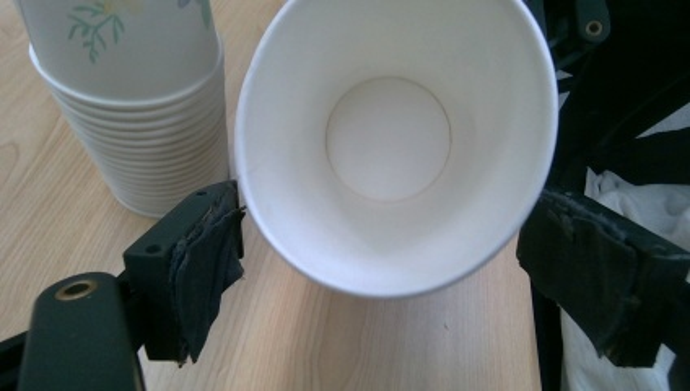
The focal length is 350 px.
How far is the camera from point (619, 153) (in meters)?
0.342

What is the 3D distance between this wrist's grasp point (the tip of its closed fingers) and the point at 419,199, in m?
0.014

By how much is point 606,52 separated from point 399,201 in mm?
351

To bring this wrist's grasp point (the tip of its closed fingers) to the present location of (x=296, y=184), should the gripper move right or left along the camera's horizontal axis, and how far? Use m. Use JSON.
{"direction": "left", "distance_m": 0.023}

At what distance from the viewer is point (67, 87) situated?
0.131 m

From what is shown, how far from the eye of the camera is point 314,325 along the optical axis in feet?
0.655

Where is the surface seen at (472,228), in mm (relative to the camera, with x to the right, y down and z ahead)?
(30, 8, 84)

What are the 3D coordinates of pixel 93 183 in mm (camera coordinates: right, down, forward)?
(-153, -8, 213)

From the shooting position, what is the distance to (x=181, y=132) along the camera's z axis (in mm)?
159

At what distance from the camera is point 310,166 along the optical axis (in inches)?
4.21

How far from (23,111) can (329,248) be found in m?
0.255

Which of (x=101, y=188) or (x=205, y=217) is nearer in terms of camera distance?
(x=205, y=217)

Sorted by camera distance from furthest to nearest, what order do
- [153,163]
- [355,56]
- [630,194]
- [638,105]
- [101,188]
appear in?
[638,105]
[630,194]
[101,188]
[153,163]
[355,56]

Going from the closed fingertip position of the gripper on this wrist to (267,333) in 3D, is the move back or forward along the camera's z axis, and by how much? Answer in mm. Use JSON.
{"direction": "forward", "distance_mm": 80}

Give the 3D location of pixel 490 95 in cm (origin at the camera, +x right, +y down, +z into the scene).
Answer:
(3.6, -2.5, 8.7)

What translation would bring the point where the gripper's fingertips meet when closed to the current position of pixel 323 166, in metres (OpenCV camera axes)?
(-0.017, -0.011, 0.004)

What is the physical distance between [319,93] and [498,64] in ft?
0.156

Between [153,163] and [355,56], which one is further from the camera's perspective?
[153,163]

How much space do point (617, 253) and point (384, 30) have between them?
73 millimetres

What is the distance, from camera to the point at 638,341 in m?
0.070

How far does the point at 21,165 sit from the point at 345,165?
0.691ft

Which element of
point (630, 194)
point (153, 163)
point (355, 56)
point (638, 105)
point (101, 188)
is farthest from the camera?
point (638, 105)

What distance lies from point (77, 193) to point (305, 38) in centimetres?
19.5

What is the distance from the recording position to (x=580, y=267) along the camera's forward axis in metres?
0.080

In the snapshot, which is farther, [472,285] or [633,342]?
[472,285]

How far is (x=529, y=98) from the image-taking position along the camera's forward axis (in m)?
0.076

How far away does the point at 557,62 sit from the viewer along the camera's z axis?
0.125 m
